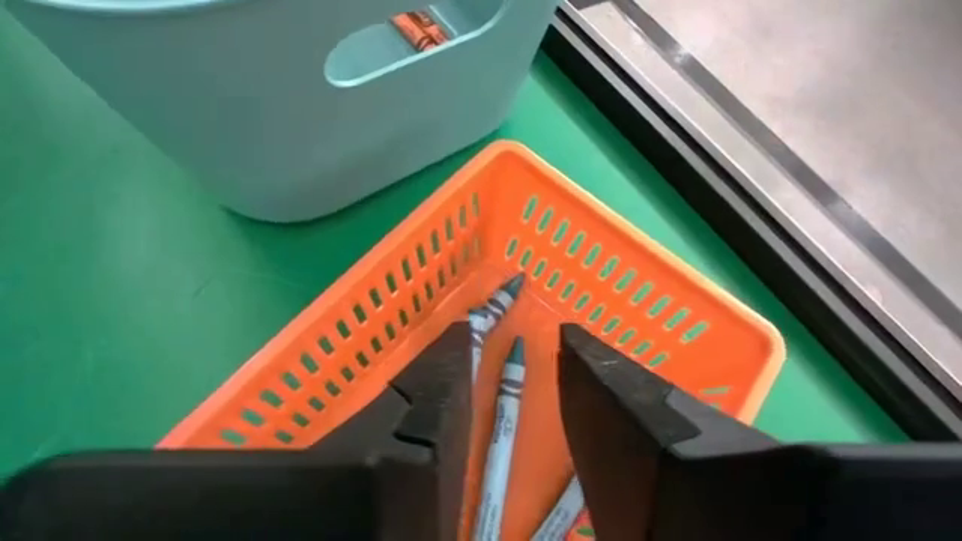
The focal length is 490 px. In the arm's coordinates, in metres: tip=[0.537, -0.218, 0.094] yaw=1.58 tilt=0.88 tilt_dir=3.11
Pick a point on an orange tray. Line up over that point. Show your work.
Orange tray: at (508, 220)
Going straight down, the gripper lands at: (498, 423)
Offset right in the image ≈ 0.003 m
Offset up in the image ≈ 0.070 m
Image right, in the arm's axes = (cos(yaw), sin(yaw)) = (cos(1.58), sin(1.58)) = (-0.009, 1.000)
Image up, in the arm's axes = (-sin(yaw), cos(yaw)) = (-1.000, -0.009)
Move = offset right × image right + offset up × image up = 0.003 × (-0.009, 1.000) + 0.070 × (-1.000, -0.009) = (-0.070, 0.002) m
Target = tip + move = (0.537, -0.218) + (-0.070, 0.002) = (0.467, -0.216) m
Length of the move = √((-0.070)² + 0.002²) = 0.070 m
Lined up already (within 0.02 m)? 0.070 ≥ 0.02, so no
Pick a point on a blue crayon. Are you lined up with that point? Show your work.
Blue crayon: at (513, 376)
Going straight down, the gripper lands at: (498, 423)
Offset right in the image ≈ 0.005 m
Offset up in the image ≈ 0.016 m
Image right, in the arm's axes = (cos(yaw), sin(yaw)) = (cos(1.58), sin(1.58)) = (-0.009, 1.000)
Image up, in the arm's axes = (-sin(yaw), cos(yaw)) = (-1.000, -0.009)
Move = offset right × image right + offset up × image up = 0.005 × (-0.009, 1.000) + 0.016 × (-1.000, -0.009) = (-0.016, 0.005) m
Target = tip + move = (0.537, -0.218) + (-0.016, 0.005) = (0.521, -0.213) m
Length of the move = √((-0.016)² + 0.005²) = 0.017 m
Lined up (within 0.02 m)? 0.017 < 0.02, so yes
